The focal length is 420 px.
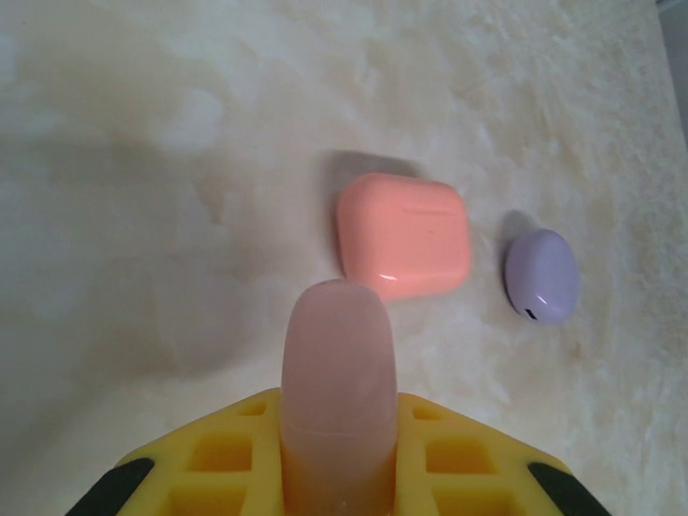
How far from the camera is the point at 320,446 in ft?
0.201

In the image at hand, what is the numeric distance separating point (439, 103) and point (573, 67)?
0.184m

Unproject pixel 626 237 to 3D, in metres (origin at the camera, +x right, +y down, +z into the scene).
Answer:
(0.229, -0.019, 0.331)

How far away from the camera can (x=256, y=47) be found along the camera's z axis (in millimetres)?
143

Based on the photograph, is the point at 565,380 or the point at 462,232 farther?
the point at 565,380

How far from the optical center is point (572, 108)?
0.991 feet

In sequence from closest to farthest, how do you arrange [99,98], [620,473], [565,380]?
[99,98] < [565,380] < [620,473]

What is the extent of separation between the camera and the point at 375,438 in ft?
0.203

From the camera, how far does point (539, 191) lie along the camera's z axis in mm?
253

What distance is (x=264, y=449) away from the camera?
6.3 cm

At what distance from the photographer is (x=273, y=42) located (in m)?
0.148

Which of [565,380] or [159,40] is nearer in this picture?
[159,40]

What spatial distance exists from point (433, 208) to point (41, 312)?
0.125m

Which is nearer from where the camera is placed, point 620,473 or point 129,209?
point 129,209

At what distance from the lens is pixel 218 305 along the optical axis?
0.123 meters

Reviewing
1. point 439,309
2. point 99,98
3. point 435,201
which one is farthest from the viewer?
point 439,309

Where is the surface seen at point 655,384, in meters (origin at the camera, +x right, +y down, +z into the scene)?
(0.248, 0.095, 0.325)

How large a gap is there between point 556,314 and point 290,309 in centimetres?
14.4

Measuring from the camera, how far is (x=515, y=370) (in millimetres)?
210

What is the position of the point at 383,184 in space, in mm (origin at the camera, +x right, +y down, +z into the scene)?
(16, -26, 145)

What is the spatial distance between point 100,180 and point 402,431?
0.095 meters

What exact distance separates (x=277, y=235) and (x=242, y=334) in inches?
1.33

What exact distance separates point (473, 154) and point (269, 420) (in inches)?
7.27
